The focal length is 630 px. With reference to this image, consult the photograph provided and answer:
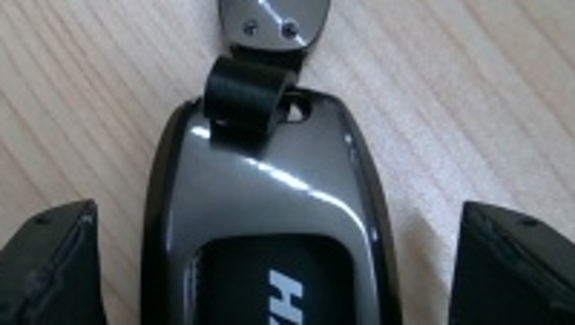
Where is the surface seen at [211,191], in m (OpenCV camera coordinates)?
(-0.012, 0.004, 0.095)

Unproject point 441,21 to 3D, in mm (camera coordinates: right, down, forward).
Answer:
(28, -26, 123)

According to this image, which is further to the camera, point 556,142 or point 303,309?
point 556,142

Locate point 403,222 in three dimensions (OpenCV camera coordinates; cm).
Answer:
(2.1, 1.1, 11.6)

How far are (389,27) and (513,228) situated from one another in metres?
0.050

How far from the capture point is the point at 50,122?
113 millimetres

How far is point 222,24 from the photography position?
0.110 m

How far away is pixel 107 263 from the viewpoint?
0.110 metres

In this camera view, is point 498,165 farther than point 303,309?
Yes

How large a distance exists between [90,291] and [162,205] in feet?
0.058

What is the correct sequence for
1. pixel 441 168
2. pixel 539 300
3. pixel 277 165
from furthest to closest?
1. pixel 441 168
2. pixel 277 165
3. pixel 539 300

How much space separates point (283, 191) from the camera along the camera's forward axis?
96 millimetres

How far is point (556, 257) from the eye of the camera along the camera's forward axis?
79 millimetres

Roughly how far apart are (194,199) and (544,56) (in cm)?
7.3

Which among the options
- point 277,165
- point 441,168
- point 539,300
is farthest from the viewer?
point 441,168

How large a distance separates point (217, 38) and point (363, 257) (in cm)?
5.1

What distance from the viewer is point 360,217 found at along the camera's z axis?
0.318ft

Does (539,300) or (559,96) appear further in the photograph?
(559,96)

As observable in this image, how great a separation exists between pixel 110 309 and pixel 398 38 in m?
0.073

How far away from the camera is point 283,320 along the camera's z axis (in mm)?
99

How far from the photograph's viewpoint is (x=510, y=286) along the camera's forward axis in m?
0.081

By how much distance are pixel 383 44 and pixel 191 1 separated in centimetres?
3.7

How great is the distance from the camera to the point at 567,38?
12.5 centimetres
